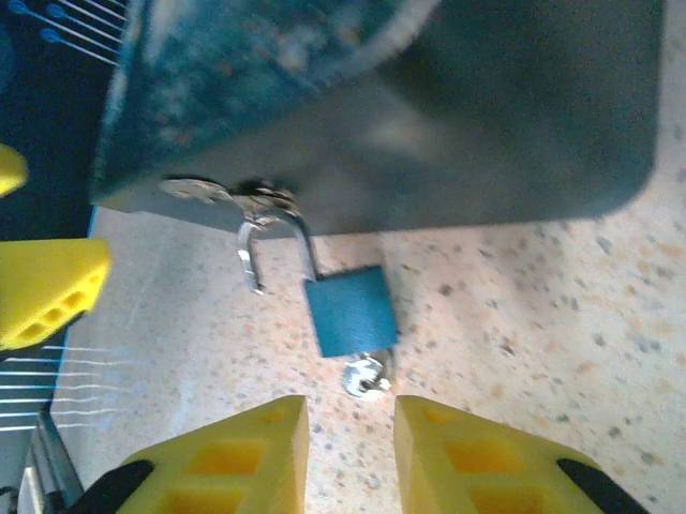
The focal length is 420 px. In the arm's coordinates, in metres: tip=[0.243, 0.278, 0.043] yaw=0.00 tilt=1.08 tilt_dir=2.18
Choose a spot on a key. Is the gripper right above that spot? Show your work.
Key: pixel (367, 377)
Where the gripper would land: (441, 415)
Offset right in the picture ≈ -0.027 m
Offset up in the picture ≈ 0.012 m
Picture right, in the arm's axes = (cos(yaw), sin(yaw)) = (cos(0.00), sin(0.00)) = (1.000, 0.000)
Picture up, in the arm's axes = (-sin(yaw), cos(yaw)) = (0.000, 1.000)
Move = offset right × picture right + offset up × picture up = -0.027 × (1.000, 0.000) + 0.012 × (0.000, 1.000) = (-0.027, 0.012) m
New position = tip + move = (0.243, 0.278) + (-0.027, 0.012) = (0.216, 0.290) m
Length of the move = √((-0.027)² + 0.012²) = 0.030 m
Lined up (within 0.02 m)? 0.030 ≥ 0.02, so no
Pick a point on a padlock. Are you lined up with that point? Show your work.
Padlock: pixel (348, 311)
Where the gripper would land: (441, 415)
Offset right in the picture ≈ -0.014 m
Offset up in the picture ≈ 0.029 m
Picture right, in the arm's axes = (cos(yaw), sin(yaw)) = (cos(0.00), sin(0.00)) = (1.000, 0.000)
Picture up, in the arm's axes = (-sin(yaw), cos(yaw)) = (0.000, 1.000)
Move = offset right × picture right + offset up × picture up = -0.014 × (1.000, 0.000) + 0.029 × (0.000, 1.000) = (-0.014, 0.029) m
New position = tip + move = (0.243, 0.278) + (-0.014, 0.029) = (0.229, 0.307) m
Length of the move = √((-0.014)² + 0.029²) = 0.032 m
Lined up (within 0.02 m)? 0.032 ≥ 0.02, so no
